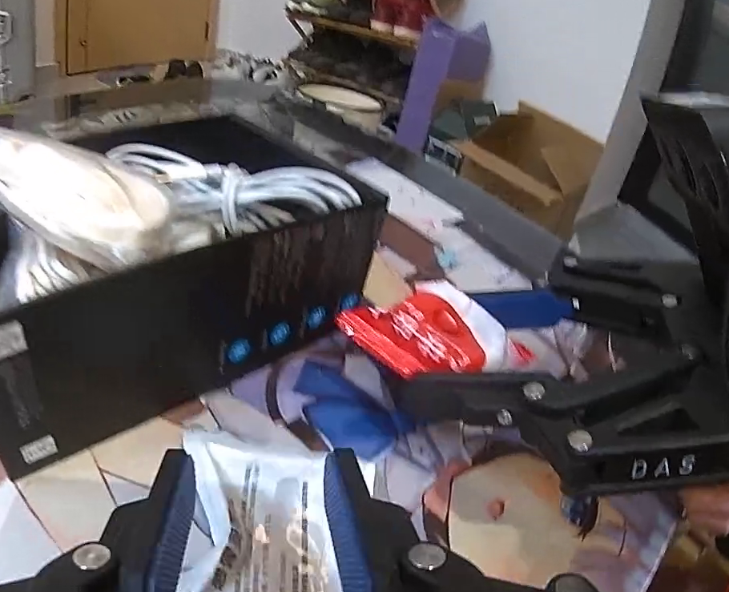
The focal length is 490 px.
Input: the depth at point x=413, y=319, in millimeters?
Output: That's 189 mm.
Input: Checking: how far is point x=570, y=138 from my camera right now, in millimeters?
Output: Somewhere near 1429 mm.
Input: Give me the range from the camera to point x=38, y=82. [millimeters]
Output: Point x=38, y=82 sits about 1826 mm away.
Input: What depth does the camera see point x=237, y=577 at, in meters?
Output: Its depth is about 0.127 m.
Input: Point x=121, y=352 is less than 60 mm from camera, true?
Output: No
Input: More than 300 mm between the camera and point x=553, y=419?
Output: No
